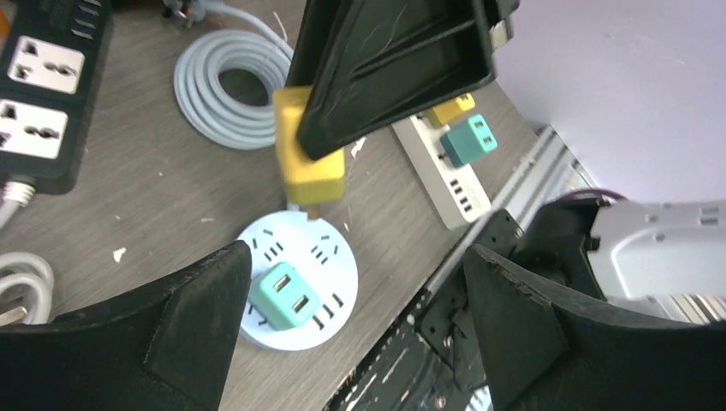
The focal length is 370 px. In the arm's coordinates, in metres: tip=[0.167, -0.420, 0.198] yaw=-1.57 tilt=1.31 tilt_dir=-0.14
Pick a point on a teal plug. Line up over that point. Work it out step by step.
Teal plug: at (283, 297)
Going straight down, the gripper lands at: (281, 292)
Gap right in the picture ~ 0.002 m
Gap up in the picture ~ -0.003 m
Picture right, in the arm's axes = (cos(yaw), sin(yaw)) = (cos(-1.57), sin(-1.57)) = (0.001, -1.000)
Picture up, in the arm's axes = (-sin(yaw), cos(yaw)) = (1.000, 0.001)
Move = gap right * picture right + gap up * picture up = 0.002 * (0.001, -1.000) + (-0.003) * (1.000, 0.001) = (-0.003, -0.002) m
Goal = tip + move = (0.167, -0.420) + (-0.003, -0.002) = (0.164, -0.422) m
Length of the move = sqrt((-0.003)**2 + (-0.002)**2) = 0.004 m
Lined up to begin with (within 0.02 m)? 0.004 < 0.02, so yes
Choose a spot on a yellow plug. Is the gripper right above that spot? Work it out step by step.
Yellow plug: at (442, 115)
Going straight down, the gripper lands at: (281, 292)
Gap right in the picture ~ 0.160 m
Gap up in the picture ~ 0.201 m
Picture right, in the arm's axes = (cos(yaw), sin(yaw)) = (cos(-1.57), sin(-1.57)) = (0.001, -1.000)
Picture up, in the arm's axes = (-sin(yaw), cos(yaw)) = (1.000, 0.001)
Move = gap right * picture right + gap up * picture up = 0.160 * (0.001, -1.000) + 0.201 * (1.000, 0.001) = (0.201, -0.160) m
Goal = tip + move = (0.167, -0.420) + (0.201, -0.160) = (0.368, -0.580) m
Length of the move = sqrt(0.201**2 + (-0.160)**2) = 0.257 m
Lined up (within 0.02 m)? 0.257 >= 0.02, so no
